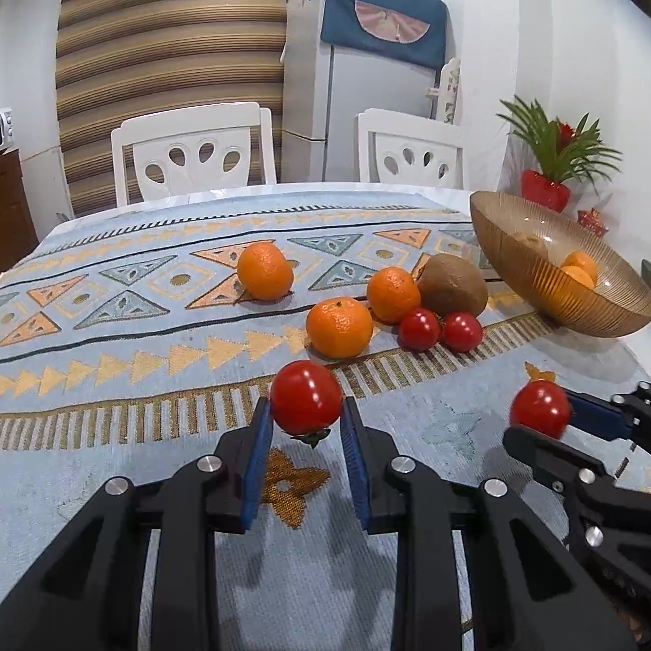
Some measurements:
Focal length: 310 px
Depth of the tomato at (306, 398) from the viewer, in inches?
The distance between the lens and the tomato at (306, 398) is 4.2 inches.

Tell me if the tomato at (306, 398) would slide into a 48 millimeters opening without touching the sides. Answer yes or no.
Yes.

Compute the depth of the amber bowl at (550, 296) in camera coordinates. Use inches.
From the viewpoint of this photo, the amber bowl at (550, 296) is 7.8 inches away.

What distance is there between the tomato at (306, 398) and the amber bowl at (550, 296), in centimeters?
The distance separating the tomato at (306, 398) and the amber bowl at (550, 296) is roughly 22.9 centimeters.

